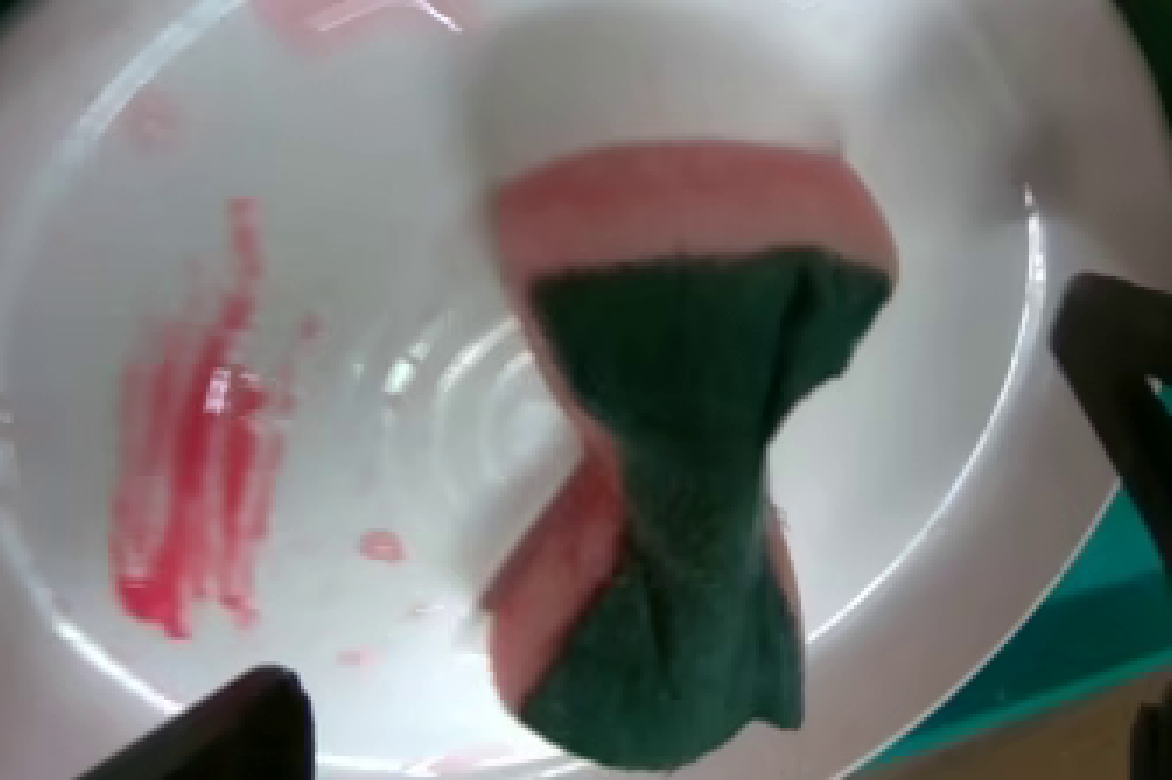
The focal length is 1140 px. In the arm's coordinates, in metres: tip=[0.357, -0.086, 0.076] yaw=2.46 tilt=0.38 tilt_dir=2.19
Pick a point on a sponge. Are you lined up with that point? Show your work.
Sponge: at (697, 253)
Where the gripper would land: (557, 372)
Offset right in the image ≈ 0.018 m
Offset up in the image ≈ 0.014 m
Image right, in the arm's axes = (cos(yaw), sin(yaw)) = (cos(2.46), sin(2.46)) = (-0.777, 0.630)
Image up, in the arm's axes = (-sin(yaw), cos(yaw)) = (-0.630, -0.777)
Move = offset right · image right + offset up · image up = 0.018 · (-0.777, 0.630) + 0.014 · (-0.630, -0.777) = (-0.023, 0.000) m
Goal = tip + move = (0.357, -0.086) + (-0.023, 0.000) = (0.334, -0.086) m
Length of the move = √((-0.023)² + 0.000²) = 0.023 m
Lined up (within 0.02 m)? 0.023 ≥ 0.02, so no
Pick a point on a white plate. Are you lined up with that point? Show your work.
White plate: at (183, 162)
Where the gripper would land: (557, 372)
Offset right in the image ≈ -0.038 m
Offset up in the image ≈ 0.025 m
Image right, in the arm's axes = (cos(yaw), sin(yaw)) = (cos(2.46), sin(2.46)) = (-0.777, 0.630)
Image up, in the arm's axes = (-sin(yaw), cos(yaw)) = (-0.630, -0.777)
Move = offset right · image right + offset up · image up = -0.038 · (-0.777, 0.630) + 0.025 · (-0.630, -0.777) = (0.014, -0.043) m
Goal = tip + move = (0.357, -0.086) + (0.014, -0.043) = (0.371, -0.129) m
Length of the move = √(0.014² + (-0.043)²) = 0.045 m
Lined up (within 0.02 m)? 0.045 ≥ 0.02, so no
